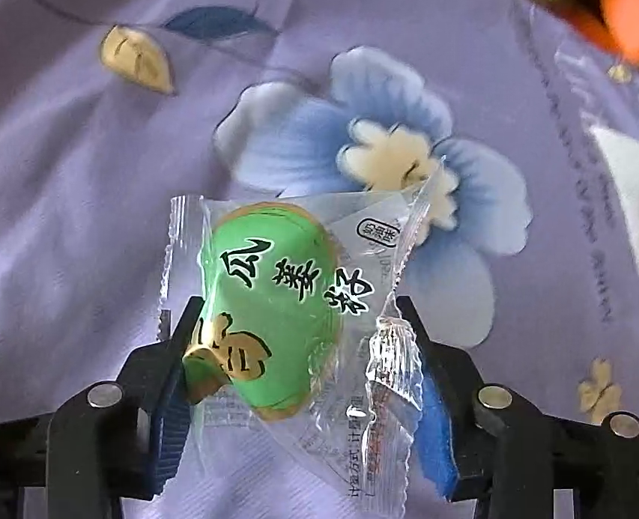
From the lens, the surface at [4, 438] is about 6.4 centimeters away.
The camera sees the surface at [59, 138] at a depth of 16.1 centimeters.
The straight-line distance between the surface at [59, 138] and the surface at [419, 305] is 16.5 centimeters.
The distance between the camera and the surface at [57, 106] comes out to 16.4 centimeters.
